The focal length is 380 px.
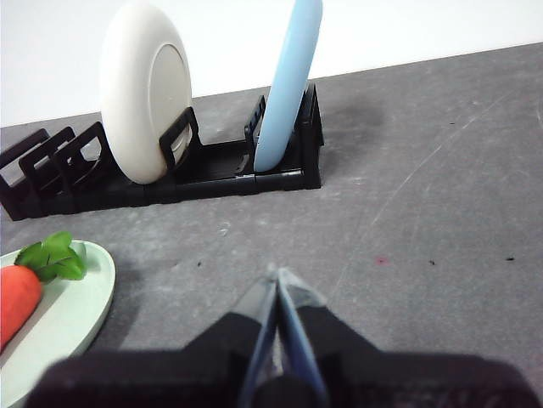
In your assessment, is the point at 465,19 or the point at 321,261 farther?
the point at 465,19

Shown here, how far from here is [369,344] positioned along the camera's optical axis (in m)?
0.087

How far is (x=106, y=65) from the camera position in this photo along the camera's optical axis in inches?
13.66

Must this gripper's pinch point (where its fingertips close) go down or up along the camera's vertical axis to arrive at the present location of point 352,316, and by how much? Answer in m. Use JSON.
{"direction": "down", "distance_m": 0.053}

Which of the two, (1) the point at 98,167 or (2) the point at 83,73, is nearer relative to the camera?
(1) the point at 98,167

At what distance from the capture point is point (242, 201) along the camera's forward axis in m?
0.422

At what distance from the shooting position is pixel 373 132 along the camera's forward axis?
498mm

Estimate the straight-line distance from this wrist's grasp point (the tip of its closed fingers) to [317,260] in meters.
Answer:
0.189

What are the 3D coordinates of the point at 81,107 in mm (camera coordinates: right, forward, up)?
(-438, 857, 212)

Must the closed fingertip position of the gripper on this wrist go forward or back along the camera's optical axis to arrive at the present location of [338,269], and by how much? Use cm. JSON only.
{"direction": "forward", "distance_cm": 17.2}

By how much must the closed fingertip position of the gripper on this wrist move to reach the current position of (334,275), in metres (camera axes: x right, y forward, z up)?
(0.044, 0.167, -0.031)

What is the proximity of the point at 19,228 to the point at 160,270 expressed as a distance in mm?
248

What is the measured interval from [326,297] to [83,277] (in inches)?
9.04

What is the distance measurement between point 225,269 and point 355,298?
0.118 m

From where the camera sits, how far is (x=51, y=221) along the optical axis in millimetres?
475

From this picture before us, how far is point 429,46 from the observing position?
68.1cm

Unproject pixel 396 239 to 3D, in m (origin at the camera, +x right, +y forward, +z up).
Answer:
(0.099, 0.320, -0.030)

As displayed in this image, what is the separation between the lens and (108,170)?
51.9cm

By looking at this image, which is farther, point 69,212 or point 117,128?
point 69,212

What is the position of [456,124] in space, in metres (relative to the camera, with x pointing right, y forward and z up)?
(0.215, 0.465, 0.095)

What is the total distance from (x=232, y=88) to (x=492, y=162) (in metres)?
0.536

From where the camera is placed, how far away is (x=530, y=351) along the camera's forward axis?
218 mm

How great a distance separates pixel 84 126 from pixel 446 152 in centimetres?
69.8

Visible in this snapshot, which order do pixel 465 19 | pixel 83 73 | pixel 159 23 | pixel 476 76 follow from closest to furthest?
pixel 159 23, pixel 476 76, pixel 465 19, pixel 83 73

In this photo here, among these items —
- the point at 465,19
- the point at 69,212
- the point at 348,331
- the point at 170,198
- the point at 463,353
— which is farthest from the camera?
the point at 465,19

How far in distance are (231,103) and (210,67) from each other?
0.099 m

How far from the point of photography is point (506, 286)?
10.13 inches
